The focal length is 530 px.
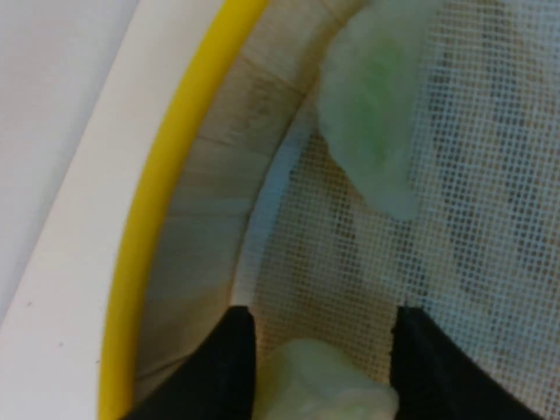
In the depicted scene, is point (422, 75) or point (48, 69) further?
point (48, 69)

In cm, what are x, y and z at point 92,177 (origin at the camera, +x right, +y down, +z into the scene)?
(-6.4, -1.1, 18.6)

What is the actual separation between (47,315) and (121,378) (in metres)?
0.10

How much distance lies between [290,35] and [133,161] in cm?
8.3

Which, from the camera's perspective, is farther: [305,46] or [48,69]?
[48,69]

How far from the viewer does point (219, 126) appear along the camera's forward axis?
116mm

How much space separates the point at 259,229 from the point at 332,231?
0.065ft

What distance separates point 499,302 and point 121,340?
0.262ft

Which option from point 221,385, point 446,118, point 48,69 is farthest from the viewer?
point 48,69

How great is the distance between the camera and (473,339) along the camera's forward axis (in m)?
0.12

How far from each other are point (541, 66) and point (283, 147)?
0.06 meters

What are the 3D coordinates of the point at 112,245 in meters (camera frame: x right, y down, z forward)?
(-0.056, 0.012, 0.182)

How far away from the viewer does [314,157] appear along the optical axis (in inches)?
5.19

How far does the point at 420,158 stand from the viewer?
0.400 ft

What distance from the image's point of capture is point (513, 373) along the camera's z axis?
113 mm

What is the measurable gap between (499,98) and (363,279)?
5.2 cm

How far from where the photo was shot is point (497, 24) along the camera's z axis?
0.12 m

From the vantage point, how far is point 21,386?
0.20 meters

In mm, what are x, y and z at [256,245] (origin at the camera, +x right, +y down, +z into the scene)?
(-6, 9, 137)

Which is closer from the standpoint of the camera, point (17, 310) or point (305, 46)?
point (305, 46)

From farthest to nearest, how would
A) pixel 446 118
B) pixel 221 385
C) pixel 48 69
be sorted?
pixel 48 69, pixel 446 118, pixel 221 385

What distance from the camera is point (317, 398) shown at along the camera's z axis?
0.334ft

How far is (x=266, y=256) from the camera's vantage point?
0.449 ft
